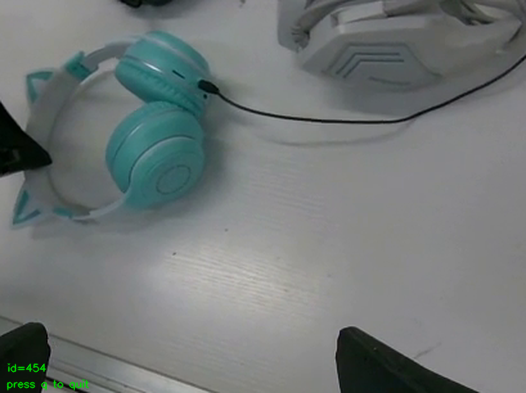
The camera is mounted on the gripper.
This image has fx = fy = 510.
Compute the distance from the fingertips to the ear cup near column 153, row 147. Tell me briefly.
276 millimeters, roughly.
